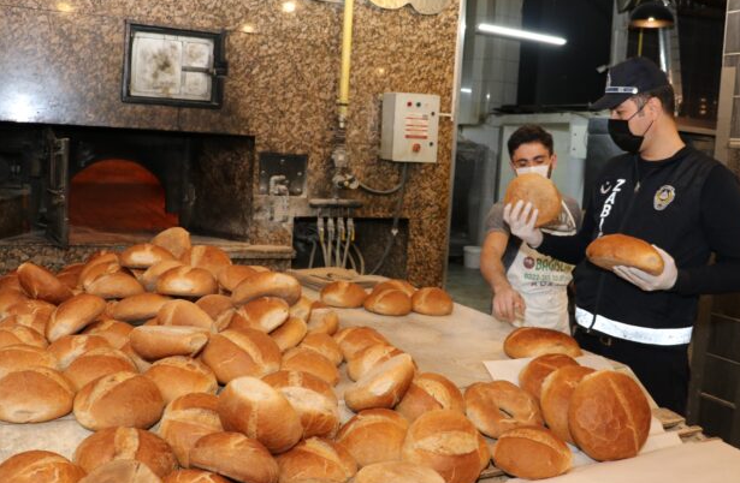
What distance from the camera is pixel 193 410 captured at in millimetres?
1335

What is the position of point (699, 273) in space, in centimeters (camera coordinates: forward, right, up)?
(230, 105, -10)

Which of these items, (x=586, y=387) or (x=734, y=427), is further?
(x=734, y=427)

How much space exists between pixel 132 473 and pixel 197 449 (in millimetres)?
111

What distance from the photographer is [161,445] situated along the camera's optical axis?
124cm

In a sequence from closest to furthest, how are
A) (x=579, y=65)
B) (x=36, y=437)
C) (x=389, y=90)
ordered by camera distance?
(x=36, y=437), (x=389, y=90), (x=579, y=65)

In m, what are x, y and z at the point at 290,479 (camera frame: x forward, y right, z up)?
(1.19, -0.13, -0.39)

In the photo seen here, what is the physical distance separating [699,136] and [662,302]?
17.4ft

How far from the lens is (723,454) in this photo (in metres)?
1.51

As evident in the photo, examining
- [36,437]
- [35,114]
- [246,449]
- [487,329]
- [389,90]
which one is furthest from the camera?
[389,90]

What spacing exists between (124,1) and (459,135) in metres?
7.60

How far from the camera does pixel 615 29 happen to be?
8.63 m

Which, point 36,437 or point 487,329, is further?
point 487,329

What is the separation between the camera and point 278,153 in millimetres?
4528

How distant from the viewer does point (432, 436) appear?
1304 millimetres

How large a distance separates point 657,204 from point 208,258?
156 centimetres

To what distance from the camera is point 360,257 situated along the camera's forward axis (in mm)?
4947

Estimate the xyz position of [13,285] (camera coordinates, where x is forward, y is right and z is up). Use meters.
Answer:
(2.41, -1.17, -0.14)

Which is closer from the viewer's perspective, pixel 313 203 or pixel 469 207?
pixel 313 203

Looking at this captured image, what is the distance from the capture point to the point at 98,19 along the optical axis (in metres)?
3.98

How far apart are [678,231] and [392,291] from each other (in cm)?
100

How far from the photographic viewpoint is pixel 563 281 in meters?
3.56

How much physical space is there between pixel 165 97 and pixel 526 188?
2.46 meters
